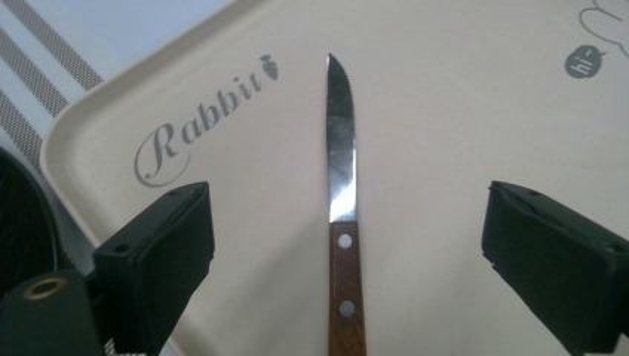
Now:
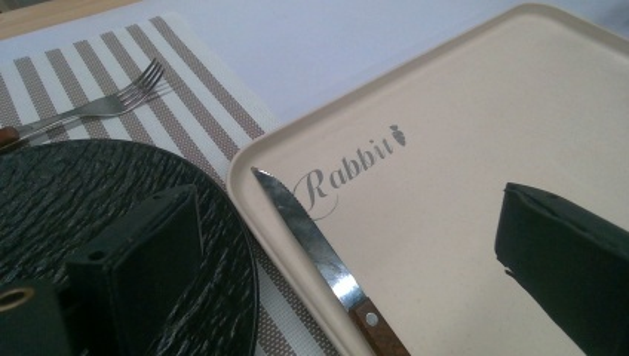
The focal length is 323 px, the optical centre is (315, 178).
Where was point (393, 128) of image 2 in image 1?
[264, 59]
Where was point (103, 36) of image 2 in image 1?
out of view
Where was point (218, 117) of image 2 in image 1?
[51, 73]
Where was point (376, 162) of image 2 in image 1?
[239, 104]
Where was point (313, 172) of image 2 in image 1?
[162, 128]
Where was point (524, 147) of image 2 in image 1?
[423, 62]
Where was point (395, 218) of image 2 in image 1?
[257, 171]
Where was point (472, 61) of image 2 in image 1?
out of view
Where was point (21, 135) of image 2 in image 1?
out of view
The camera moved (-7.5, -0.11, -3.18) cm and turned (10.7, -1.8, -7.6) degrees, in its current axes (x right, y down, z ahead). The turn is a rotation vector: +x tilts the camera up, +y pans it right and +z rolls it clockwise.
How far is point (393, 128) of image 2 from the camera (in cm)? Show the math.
Same point in image 1: (264, 59)
Lens distortion: small
Corrected for the turn = (264, 59) rotated by (-10.7, 1.8, 7.6) degrees = (288, 119)
Parallax in x = 288 − 393 = -105 px
Pixels from centre = 288 − 315 = -27 px
Depth = (focal length × move right − pixels from centre × move ahead) ÷ parallax = (323 × (-7.5) − (-27) × (-3.18)) ÷ (-105) = (-2422.5 − 85.86) ÷ (-105) = -2508.36 ÷ (-105) = 23.9 cm
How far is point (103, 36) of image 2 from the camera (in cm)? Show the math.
Same point in image 1: out of view, so can't triangulate
Depth by eye ≈ 29.2 cm
